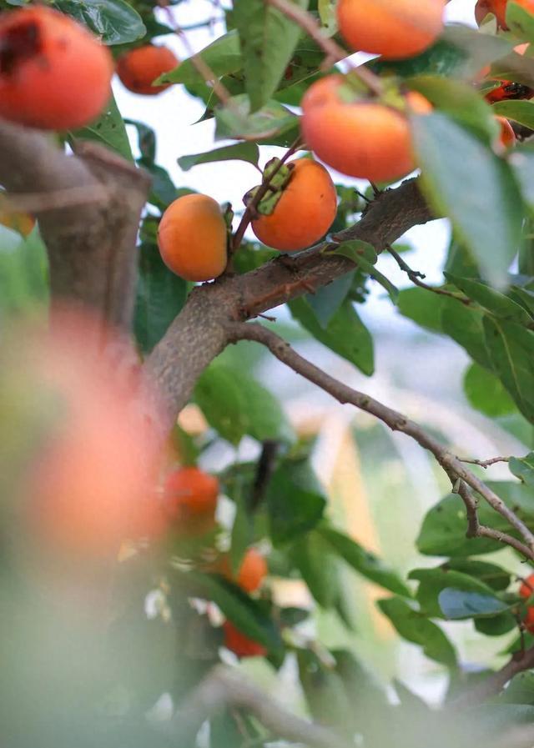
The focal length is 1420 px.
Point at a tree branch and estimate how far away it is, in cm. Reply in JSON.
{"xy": [268, 294], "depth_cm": 104.6}
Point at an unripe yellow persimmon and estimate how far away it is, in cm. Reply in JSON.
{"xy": [360, 132], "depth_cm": 80.4}
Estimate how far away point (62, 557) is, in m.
0.866
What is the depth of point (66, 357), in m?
0.859
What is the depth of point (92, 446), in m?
0.857
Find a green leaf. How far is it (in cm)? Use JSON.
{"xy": [476, 194], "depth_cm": 77.2}
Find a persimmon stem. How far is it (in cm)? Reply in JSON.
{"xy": [259, 197], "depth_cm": 99.6}
